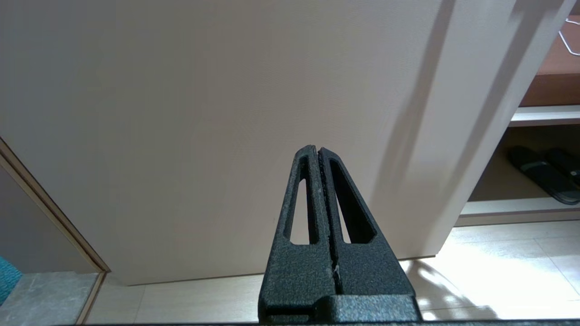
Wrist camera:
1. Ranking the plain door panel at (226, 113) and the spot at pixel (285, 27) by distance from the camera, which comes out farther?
the plain door panel at (226, 113)
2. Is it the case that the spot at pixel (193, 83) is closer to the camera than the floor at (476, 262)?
yes
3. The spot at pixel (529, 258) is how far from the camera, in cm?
88.9 centimeters
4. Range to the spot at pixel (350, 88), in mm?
501 millimeters
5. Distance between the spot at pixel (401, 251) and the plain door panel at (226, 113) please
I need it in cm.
65.3 centimeters
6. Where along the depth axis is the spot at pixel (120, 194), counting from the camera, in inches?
23.9 inches
